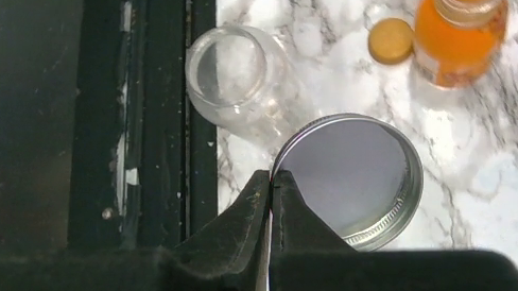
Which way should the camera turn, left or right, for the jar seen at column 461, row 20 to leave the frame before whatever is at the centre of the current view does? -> left
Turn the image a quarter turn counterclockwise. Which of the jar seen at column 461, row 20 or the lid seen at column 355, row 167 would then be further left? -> the jar
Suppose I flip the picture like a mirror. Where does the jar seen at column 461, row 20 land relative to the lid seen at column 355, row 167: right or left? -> left
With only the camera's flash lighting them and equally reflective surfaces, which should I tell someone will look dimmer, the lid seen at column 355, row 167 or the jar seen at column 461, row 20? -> the jar
